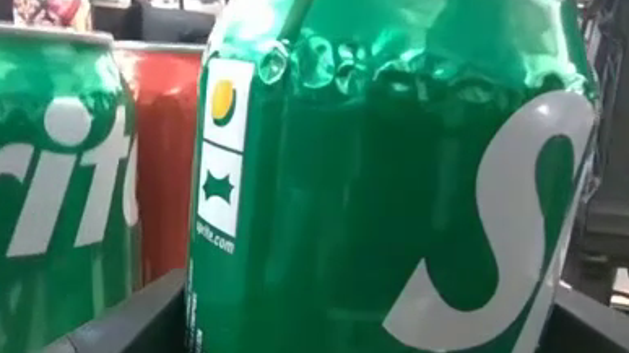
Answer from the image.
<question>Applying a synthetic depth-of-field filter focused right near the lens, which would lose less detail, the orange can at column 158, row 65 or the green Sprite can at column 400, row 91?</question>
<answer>the green Sprite can</answer>
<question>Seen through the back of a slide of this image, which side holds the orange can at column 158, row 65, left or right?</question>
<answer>right</answer>
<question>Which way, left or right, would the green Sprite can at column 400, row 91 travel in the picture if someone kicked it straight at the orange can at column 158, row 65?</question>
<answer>left</answer>
